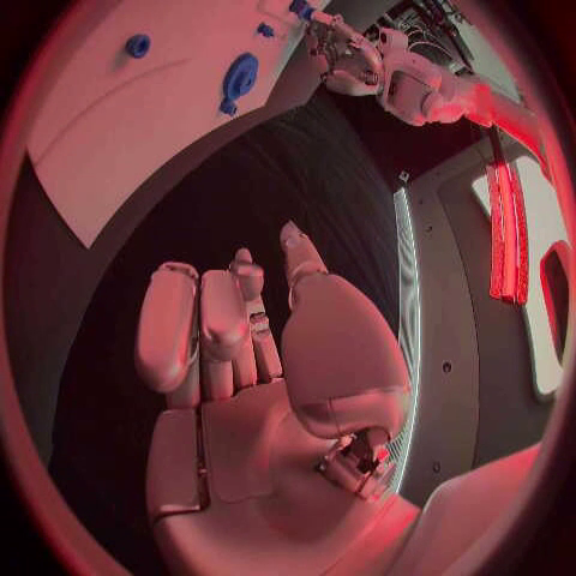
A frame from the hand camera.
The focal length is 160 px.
As far as I can tell, the spot at pixel (387, 142) is 7 feet from the camera.
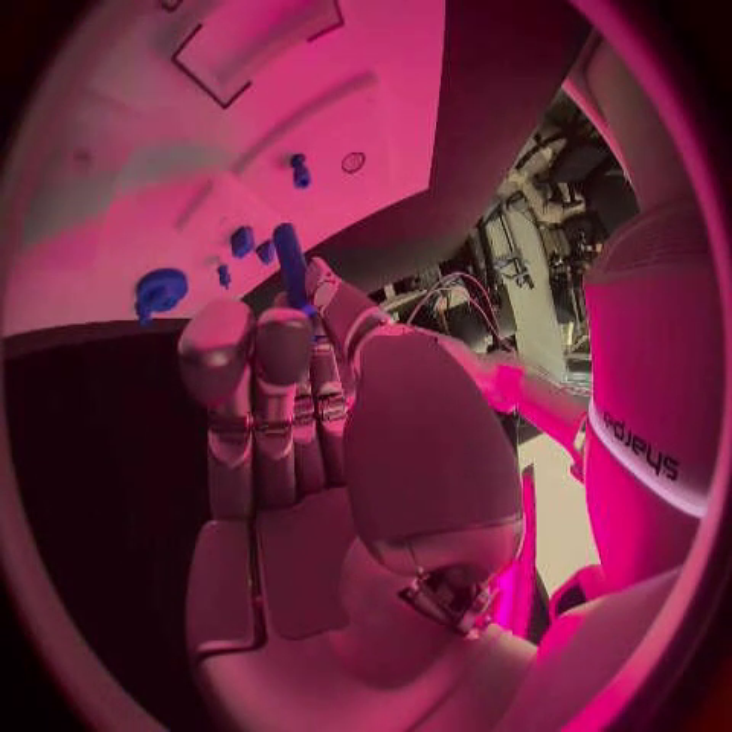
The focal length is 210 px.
As far as I can tell, the spot at pixel (244, 292) is 1 foot from the camera.
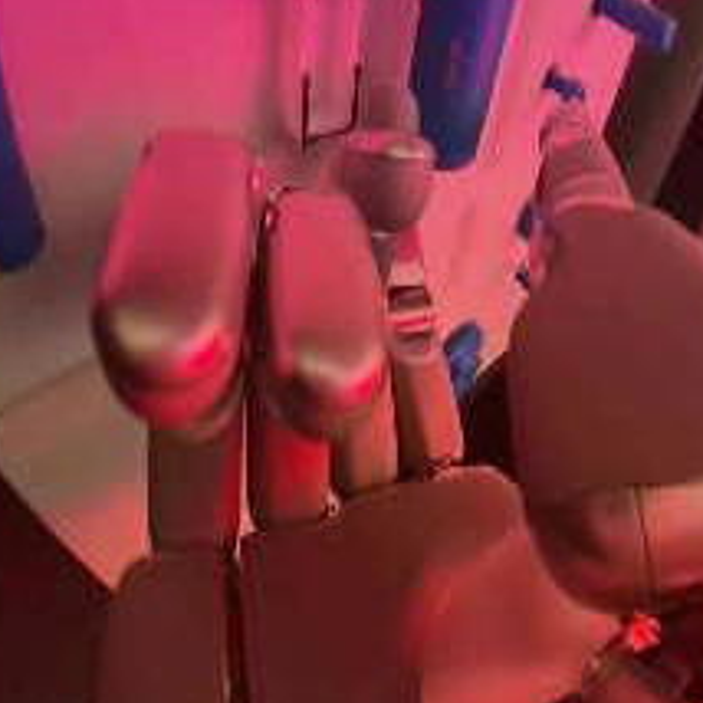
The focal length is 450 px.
As far as I can tell, the spot at pixel (638, 93) is 1 foot from the camera.
